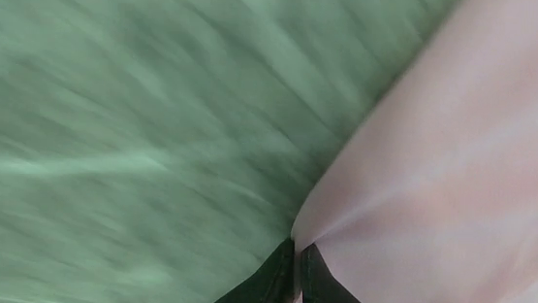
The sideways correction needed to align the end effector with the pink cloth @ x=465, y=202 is 6.6cm right.
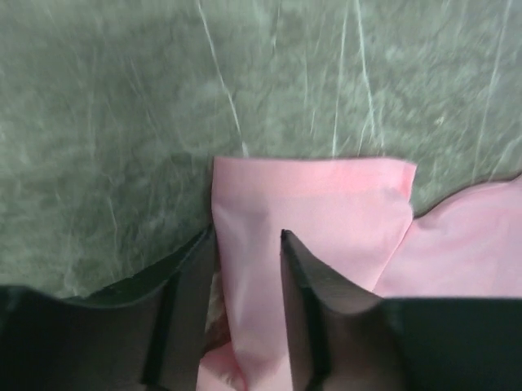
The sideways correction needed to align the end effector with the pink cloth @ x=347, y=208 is 5.9cm right.
